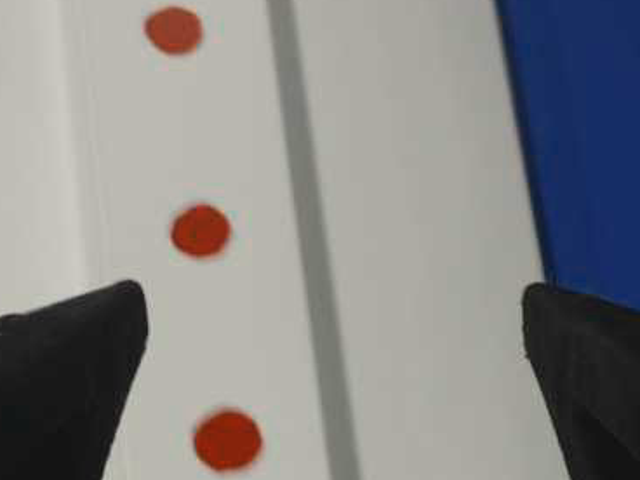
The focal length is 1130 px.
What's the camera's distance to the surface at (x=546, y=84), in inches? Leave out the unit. 15.0
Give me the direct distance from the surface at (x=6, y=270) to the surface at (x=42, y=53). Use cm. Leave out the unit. 6.6
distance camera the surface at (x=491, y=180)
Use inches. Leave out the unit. 14.4
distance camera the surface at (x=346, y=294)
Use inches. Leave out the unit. 13.6
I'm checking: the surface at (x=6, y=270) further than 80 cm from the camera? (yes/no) no
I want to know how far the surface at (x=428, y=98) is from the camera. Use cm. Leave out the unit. 36.6
